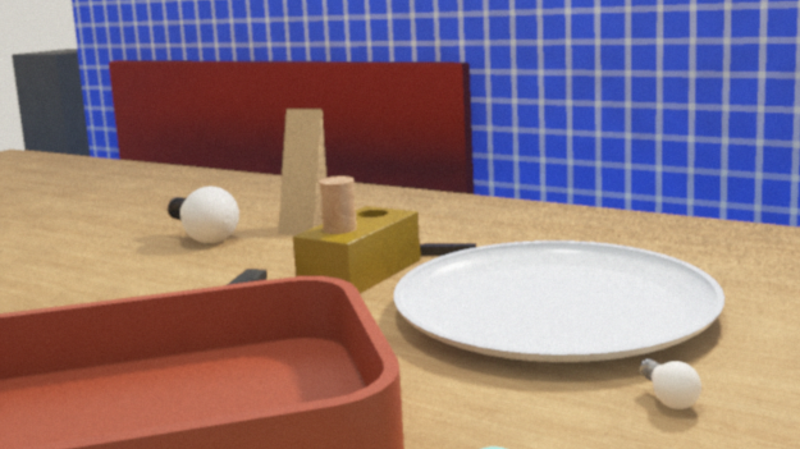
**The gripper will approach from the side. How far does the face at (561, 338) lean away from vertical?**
approximately 90°

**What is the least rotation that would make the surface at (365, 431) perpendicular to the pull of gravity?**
approximately 90°

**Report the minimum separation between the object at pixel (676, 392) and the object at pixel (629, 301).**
approximately 1.8 cm

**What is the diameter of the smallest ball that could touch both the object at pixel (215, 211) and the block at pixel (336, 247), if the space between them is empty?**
approximately 14.8 cm

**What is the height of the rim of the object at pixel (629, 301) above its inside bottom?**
approximately 1.5 cm

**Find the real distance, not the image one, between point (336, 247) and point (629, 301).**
approximately 24.1 cm

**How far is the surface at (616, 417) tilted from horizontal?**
approximately 0°

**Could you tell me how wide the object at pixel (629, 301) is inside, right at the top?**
approximately 24.1 cm

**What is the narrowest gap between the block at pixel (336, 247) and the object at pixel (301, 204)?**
approximately 9.2 cm

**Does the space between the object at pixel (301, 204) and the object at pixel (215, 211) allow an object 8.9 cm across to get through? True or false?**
false

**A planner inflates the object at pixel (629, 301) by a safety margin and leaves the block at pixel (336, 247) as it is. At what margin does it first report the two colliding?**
approximately 3.7 cm

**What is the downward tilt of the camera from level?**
approximately 15°

